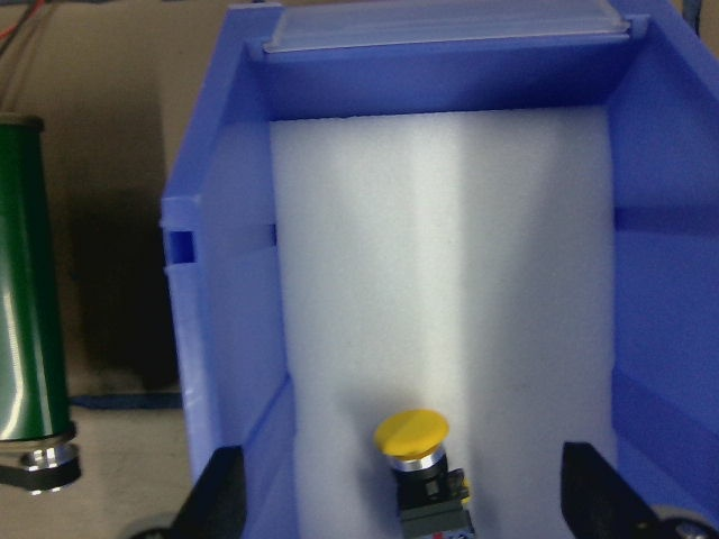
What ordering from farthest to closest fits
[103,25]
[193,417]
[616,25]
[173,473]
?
[173,473], [103,25], [616,25], [193,417]

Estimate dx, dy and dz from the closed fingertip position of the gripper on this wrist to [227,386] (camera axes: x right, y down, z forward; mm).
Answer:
(-60, -15, 28)

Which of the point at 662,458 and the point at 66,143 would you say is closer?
the point at 662,458

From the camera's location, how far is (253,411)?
0.219 m

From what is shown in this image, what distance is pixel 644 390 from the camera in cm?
24.9

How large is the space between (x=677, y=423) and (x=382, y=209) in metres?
0.167

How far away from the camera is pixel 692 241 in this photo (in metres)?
0.210

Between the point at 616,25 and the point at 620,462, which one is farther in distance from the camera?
the point at 620,462

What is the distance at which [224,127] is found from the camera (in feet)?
0.651

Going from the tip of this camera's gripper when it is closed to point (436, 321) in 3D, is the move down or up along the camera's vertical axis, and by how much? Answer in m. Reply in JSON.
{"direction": "up", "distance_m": 0.030}

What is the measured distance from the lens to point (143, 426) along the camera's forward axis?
32.5cm

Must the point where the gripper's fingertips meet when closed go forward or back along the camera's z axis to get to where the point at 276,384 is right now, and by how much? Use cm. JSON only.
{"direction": "forward", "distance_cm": 10.0}

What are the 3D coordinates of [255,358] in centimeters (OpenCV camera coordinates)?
(-4.6, 3.9, 22.6)

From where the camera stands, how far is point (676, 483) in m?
0.229

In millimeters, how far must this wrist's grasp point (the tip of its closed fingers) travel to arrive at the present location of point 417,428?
109

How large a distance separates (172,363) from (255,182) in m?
0.143

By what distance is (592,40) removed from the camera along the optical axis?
0.228 meters

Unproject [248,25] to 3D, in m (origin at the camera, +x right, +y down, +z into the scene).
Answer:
(-0.051, -0.111, 0.238)

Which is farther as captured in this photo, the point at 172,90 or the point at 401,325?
the point at 172,90

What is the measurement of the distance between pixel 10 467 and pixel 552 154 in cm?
31.4

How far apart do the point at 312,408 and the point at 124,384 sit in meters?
0.125

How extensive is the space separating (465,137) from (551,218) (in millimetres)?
61

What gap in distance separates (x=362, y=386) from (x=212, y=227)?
0.457 feet

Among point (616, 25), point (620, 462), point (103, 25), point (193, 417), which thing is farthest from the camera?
point (103, 25)

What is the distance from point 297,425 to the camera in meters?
0.288

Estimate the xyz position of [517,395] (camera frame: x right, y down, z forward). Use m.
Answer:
(0.083, 0.068, 0.281)

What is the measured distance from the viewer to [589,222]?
269 mm
